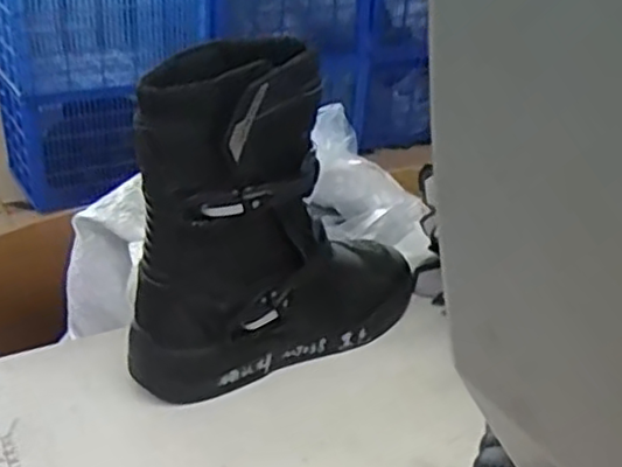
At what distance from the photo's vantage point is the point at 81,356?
2.217 feet

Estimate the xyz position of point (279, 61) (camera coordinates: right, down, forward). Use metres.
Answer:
(-0.023, -0.121, 0.551)

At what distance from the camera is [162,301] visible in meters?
0.615

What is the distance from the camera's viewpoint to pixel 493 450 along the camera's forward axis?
27.4 centimetres

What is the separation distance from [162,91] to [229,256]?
0.474ft

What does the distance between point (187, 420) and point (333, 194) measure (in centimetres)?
57.5

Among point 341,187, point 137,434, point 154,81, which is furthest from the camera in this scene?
point 341,187

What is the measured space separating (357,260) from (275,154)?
0.647ft

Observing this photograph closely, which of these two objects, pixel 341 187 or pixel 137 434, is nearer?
pixel 137 434

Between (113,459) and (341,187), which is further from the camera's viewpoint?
(341,187)

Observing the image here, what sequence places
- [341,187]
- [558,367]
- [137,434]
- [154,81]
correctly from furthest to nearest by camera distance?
[341,187]
[137,434]
[154,81]
[558,367]

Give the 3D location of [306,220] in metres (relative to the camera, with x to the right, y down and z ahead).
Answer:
(-0.005, -0.010, 0.637)

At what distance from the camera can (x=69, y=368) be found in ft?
2.167

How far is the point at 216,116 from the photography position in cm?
53.2

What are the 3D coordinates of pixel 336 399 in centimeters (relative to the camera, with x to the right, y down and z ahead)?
(2.1, 14.3, 64.3)

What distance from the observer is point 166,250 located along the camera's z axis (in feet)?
1.962

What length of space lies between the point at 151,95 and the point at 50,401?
10.79 inches

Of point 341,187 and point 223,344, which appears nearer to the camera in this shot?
point 223,344

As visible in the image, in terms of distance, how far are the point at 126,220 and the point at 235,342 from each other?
46.7 cm

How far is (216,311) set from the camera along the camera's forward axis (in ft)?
1.984

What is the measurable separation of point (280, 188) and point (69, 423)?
0.255 metres

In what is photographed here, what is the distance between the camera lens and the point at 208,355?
2.019ft

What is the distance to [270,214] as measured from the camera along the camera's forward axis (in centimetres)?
60.4
